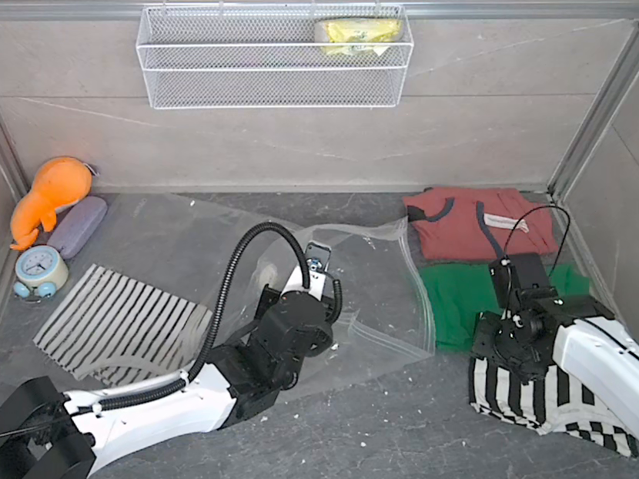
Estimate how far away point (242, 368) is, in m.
0.627
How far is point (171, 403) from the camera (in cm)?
53.5
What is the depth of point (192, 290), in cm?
106.7
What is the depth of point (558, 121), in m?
1.140
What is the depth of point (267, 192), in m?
1.236
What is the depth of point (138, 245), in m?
1.132
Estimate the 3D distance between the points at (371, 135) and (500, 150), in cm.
28.8
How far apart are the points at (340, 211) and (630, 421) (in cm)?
74.0
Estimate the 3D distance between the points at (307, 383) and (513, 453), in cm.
35.3
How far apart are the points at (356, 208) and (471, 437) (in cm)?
50.8
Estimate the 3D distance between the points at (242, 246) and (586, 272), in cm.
87.9
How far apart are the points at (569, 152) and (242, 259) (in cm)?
91.6
